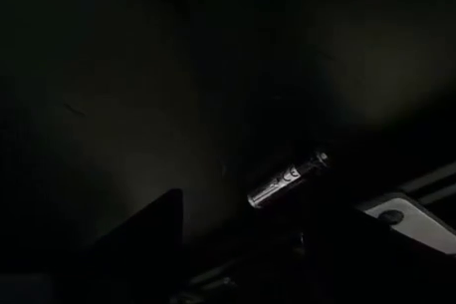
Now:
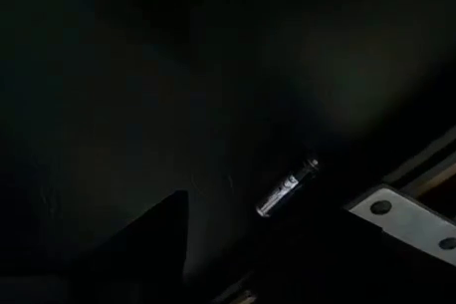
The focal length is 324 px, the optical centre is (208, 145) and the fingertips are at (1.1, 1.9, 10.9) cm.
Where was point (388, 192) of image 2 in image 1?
[403, 203]
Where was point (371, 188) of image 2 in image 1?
[388, 194]
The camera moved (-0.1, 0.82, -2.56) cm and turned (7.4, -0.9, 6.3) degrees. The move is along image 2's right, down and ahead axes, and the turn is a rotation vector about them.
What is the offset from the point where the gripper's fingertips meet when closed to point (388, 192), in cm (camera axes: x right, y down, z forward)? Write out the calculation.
In image 1: (403, 203)
Lens distortion: small
With the camera's turn undone = (403, 203) rotated by (-7.4, 0.9, -6.3) degrees = (423, 225)
Parallax in x = 423 - 388 = 35 px
Pixels from centre = 423 - 208 = 215 px
Depth = (focal length * move right - pixels from centre * move ahead) / parallax = (324 * (-0.1) - 215 * (-2.56)) / 35 = (-32.4 - (-550.4)) / 35 = 518 / 35 = 14.8 cm
Right of the camera = (x - centre x) * depth / focal length = (388 - 208) * 14.8 / 324 = 8.2 cm
Down from the camera = (y - centre y) * depth / focal length = (192 - 145) * 14.8 / 324 = 2.1 cm
From the fingertips = (right, down, depth) - fingertips = (8.2, 2.1, 14.8) - (1.1, 1.9, 10.9) = (7.1, 0.2, 3.9) cm
Between the fingers? no
